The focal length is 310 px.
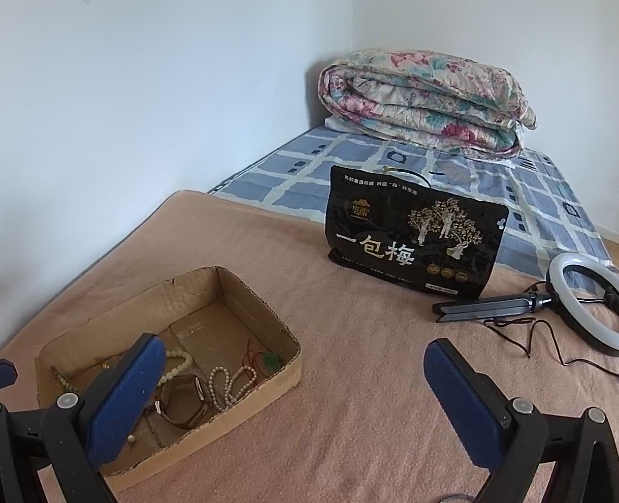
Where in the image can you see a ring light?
[594, 304]

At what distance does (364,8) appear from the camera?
1115mm

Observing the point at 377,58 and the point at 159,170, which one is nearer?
the point at 159,170

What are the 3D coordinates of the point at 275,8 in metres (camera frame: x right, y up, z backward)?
(-0.084, 0.682, -0.681)

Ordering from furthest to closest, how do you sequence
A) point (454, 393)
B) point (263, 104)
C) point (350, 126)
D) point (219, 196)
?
point (350, 126)
point (263, 104)
point (219, 196)
point (454, 393)

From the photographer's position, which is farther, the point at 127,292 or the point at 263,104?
the point at 263,104

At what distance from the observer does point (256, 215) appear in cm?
56.2

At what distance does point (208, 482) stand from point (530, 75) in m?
1.655

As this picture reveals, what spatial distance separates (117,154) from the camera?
44.3 centimetres

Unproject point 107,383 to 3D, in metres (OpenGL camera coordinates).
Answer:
(-0.059, -0.040, -0.072)

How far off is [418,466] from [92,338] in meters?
0.374

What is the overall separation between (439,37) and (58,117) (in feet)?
4.698

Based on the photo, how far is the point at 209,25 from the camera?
0.511 meters

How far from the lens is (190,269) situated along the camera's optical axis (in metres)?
0.450

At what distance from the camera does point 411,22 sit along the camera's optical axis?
42.23 inches

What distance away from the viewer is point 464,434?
0.240 feet

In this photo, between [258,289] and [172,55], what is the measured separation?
0.467m

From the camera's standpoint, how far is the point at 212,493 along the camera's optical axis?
0.210 meters
